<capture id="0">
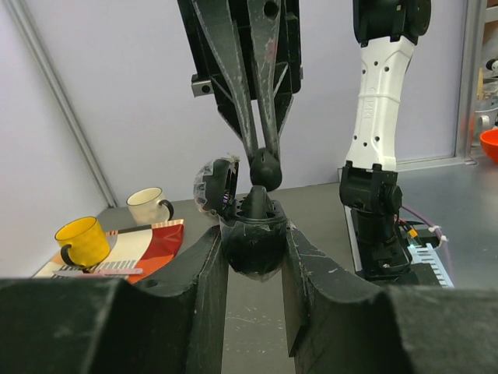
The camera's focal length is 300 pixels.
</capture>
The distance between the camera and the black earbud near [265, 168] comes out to 149 millimeters.
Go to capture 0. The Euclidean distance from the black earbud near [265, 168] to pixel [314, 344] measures 97 millimeters.
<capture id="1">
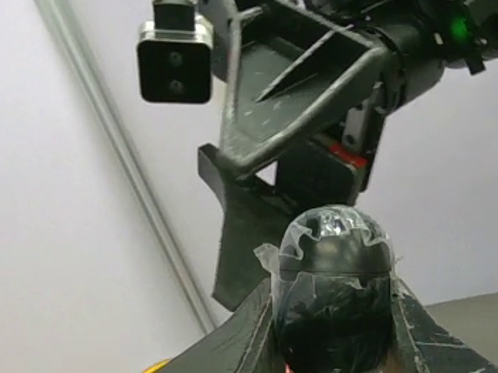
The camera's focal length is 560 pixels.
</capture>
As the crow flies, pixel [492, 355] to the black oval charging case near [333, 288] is 579 millimeters.
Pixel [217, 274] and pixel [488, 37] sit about 207 millimeters from each other.
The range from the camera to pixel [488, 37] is 311 millimeters.
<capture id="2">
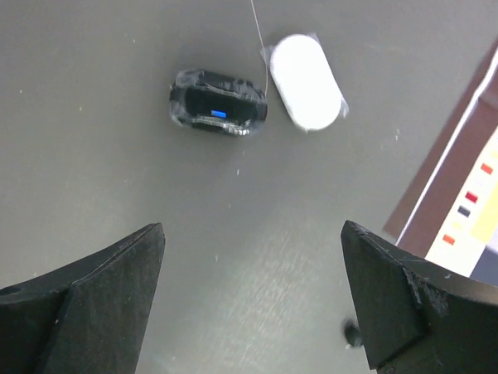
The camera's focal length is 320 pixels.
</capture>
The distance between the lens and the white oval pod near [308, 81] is 224 millimeters.
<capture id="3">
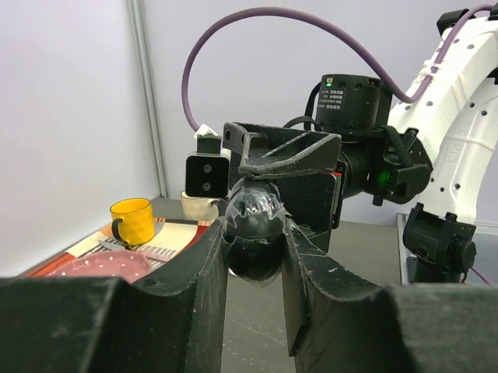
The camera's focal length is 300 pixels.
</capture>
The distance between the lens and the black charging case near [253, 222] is 123 millimeters.
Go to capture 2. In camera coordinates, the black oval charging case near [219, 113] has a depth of 215 millimeters.
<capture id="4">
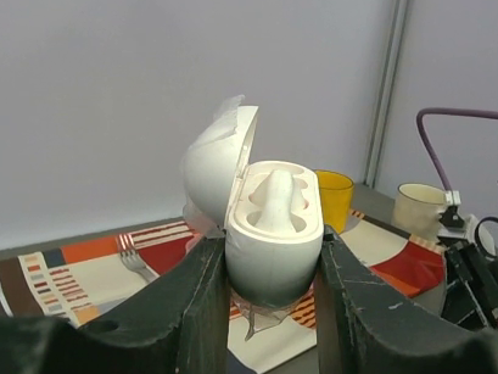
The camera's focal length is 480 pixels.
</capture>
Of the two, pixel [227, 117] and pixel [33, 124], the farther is pixel [33, 124].
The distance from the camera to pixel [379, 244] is 744 millimeters.
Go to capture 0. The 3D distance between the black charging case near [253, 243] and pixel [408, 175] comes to 731 millimeters.
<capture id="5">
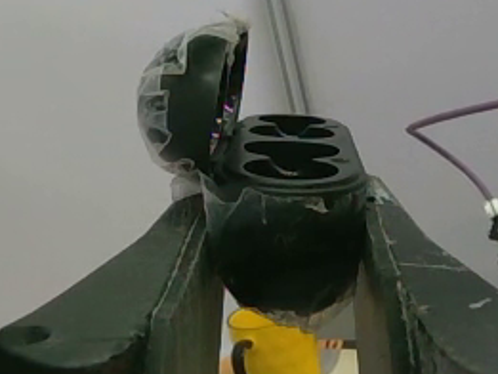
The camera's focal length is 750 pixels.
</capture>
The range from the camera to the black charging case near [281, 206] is 115 millimeters.
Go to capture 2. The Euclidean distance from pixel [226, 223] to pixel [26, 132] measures 154 millimeters.
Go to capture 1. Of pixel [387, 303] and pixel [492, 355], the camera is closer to pixel [387, 303].
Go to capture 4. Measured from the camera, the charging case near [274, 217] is 114 millimeters away.
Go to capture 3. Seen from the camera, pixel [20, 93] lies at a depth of 611 millimeters.
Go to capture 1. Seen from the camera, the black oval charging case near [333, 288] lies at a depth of 106 millimeters.
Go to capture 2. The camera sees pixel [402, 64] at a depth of 259 millimeters.
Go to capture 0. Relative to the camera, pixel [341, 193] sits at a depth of 493 millimeters.
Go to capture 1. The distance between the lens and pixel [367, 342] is 108 millimeters.
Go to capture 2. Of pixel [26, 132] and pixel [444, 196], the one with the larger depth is pixel [444, 196].
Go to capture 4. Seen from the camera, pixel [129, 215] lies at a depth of 780 millimeters.
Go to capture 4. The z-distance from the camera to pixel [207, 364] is 89 millimeters.
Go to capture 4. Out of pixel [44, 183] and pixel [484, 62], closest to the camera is pixel [44, 183].
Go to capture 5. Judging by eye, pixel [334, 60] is 1042 millimeters from the camera.
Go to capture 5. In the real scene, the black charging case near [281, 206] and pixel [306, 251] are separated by 8 millimeters, point to point.
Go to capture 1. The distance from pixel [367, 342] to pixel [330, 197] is 171 millimeters.
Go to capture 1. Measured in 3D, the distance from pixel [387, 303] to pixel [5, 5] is 963 millimeters.
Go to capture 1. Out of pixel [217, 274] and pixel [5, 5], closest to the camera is pixel [217, 274].
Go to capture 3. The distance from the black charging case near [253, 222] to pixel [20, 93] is 709 millimeters.
